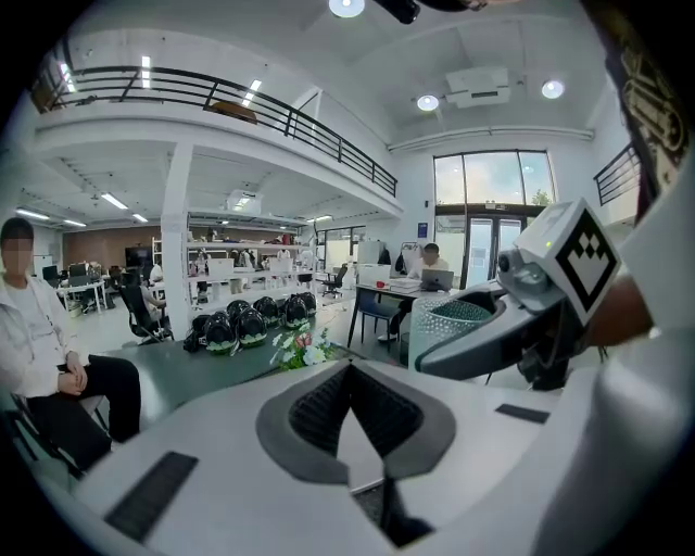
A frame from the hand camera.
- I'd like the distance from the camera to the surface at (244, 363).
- Around 1.31 meters
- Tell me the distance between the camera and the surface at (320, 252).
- Around 7.38 meters
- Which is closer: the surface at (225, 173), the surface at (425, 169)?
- The surface at (225, 173)
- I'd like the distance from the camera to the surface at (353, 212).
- Around 5.43 meters
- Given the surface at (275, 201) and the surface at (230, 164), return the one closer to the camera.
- The surface at (230, 164)
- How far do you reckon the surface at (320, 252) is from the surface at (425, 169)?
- Around 5.25 meters
